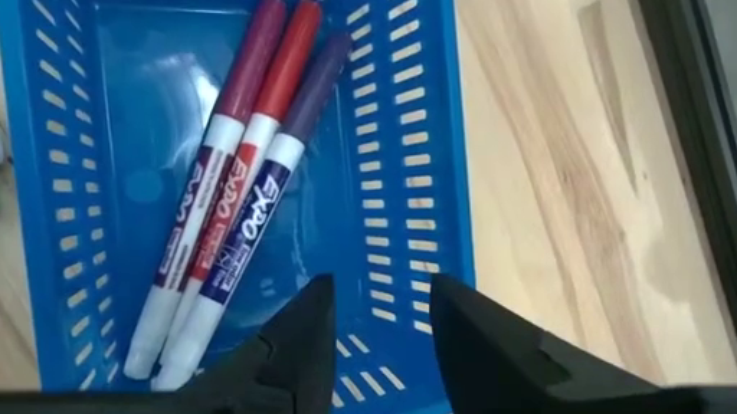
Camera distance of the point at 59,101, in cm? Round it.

11 centimeters

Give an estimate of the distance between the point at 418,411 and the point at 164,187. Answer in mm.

109 millimeters

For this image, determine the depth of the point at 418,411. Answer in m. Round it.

0.14 meters

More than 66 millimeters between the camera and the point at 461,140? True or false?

true

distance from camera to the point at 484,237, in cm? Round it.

22 centimeters

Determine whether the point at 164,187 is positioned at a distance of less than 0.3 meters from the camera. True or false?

true

